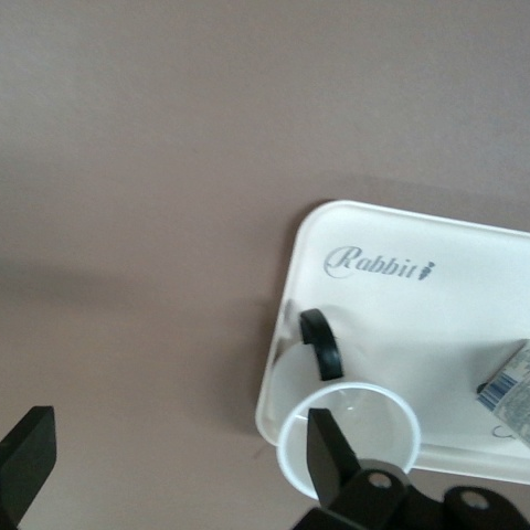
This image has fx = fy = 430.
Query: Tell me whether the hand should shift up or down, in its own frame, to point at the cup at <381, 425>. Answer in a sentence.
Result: In the tool frame, the vertical direction toward the cup at <381, 425> is down.
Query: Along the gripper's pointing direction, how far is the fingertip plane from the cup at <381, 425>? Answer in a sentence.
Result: Projected onto the approach axis, the distance from the fingertips to the cup at <381, 425> comes to 6.2 inches.
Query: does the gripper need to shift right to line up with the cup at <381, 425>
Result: Yes
